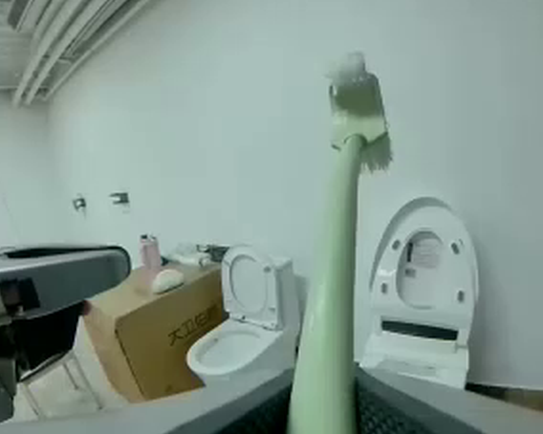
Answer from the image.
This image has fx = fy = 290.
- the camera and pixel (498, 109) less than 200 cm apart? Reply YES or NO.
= YES
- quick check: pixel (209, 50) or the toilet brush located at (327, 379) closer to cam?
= toilet brush located at (327, 379)
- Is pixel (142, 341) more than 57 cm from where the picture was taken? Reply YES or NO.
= YES
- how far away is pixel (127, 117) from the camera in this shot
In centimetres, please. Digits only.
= 238.2
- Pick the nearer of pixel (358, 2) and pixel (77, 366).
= pixel (358, 2)
